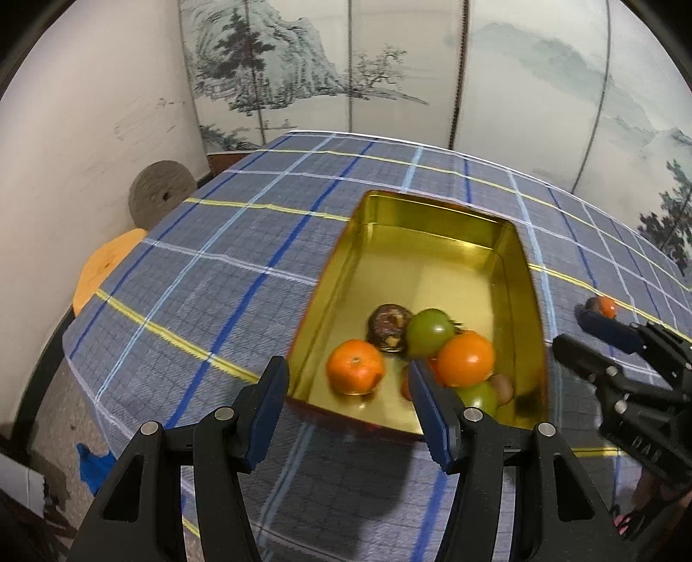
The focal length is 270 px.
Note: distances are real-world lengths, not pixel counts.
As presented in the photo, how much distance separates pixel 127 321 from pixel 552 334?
465 mm

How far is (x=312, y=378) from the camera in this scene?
0.640ft

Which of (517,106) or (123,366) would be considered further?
(517,106)

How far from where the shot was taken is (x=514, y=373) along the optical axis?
0.190 metres

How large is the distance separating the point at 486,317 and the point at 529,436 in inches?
7.22

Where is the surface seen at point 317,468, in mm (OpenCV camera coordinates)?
(-20, 120, 152)

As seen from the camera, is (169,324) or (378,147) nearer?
(169,324)

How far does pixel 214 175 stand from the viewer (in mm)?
1534

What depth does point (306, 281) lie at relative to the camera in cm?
26.0

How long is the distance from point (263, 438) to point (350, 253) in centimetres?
21.3

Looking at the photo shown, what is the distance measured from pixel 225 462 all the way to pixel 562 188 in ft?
3.635

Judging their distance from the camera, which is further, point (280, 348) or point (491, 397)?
point (280, 348)

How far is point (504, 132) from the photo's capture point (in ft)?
2.115

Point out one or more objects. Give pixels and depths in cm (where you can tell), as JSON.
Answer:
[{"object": "grey stone disc", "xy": [158, 197], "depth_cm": 115.2}, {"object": "painted folding screen", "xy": [346, 65], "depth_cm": 80.6}, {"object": "small orange fruit", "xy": [606, 306]}, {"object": "open gold tin", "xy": [433, 234], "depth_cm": 30.1}, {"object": "dark brown fruit", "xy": [389, 327], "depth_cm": 19.8}, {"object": "green fruit", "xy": [430, 331], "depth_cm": 17.3}]

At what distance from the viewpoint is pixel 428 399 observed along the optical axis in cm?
8.6

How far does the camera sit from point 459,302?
9.47 inches

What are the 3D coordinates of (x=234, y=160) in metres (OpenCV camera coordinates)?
(-0.691, -0.812, 1.385)

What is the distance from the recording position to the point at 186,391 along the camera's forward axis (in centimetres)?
18.4
